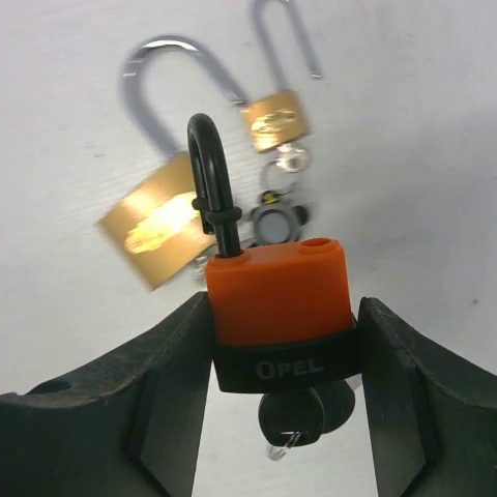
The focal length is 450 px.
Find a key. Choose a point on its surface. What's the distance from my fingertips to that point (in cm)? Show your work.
Where the fingertips would meet: at (285, 303), depth ≈ 14.9 cm
Key: at (294, 415), depth ≈ 15.0 cm
Forward = object depth - fingertip depth = 15.0 - 14.9 = 0.1 cm
Right of the fingertips ≈ 0.3 cm
Down from the fingertips ≈ 3.8 cm
Distance = √(forward² + right² + down²) = √(0.1² + 0.3² + 3.8²) = 3.8 cm
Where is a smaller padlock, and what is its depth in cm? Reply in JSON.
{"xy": [276, 120], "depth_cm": 24.6}
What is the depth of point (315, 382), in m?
0.137
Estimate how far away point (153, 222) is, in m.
0.251
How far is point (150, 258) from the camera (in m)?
0.255
